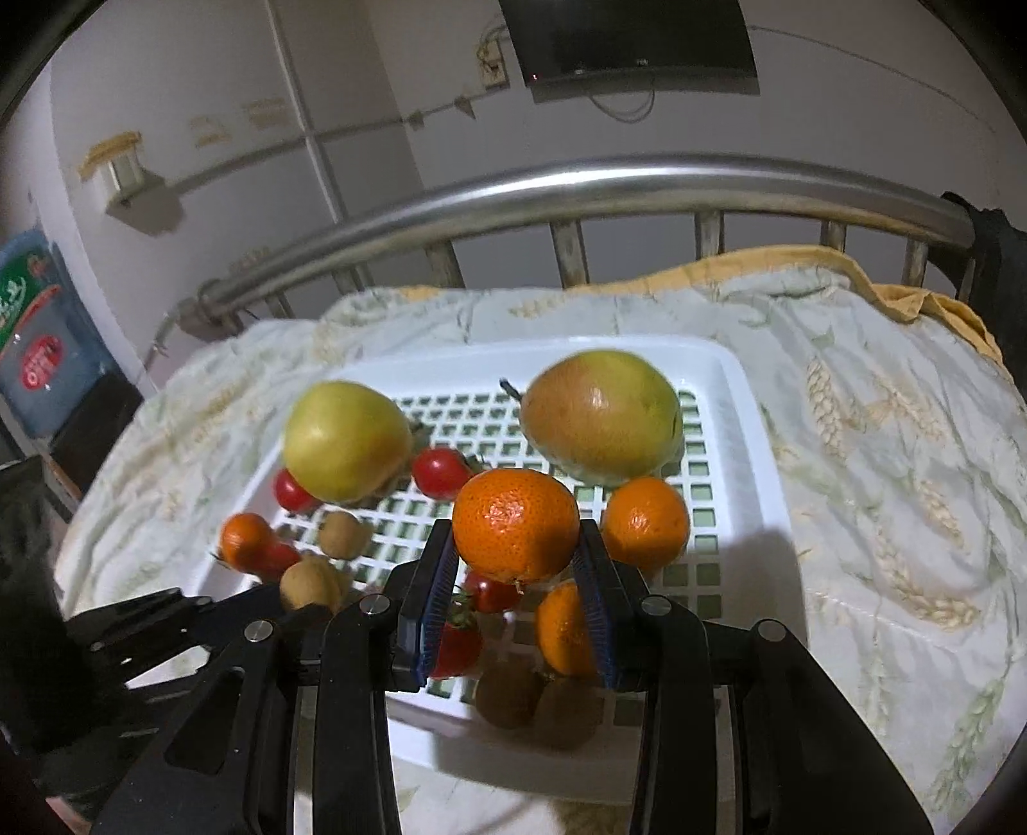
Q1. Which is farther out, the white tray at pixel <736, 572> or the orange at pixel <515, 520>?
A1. Farther: the white tray

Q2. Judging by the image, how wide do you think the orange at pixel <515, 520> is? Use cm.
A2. Approximately 4 centimeters.

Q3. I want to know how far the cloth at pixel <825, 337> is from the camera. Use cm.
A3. Depth: 23 centimeters.

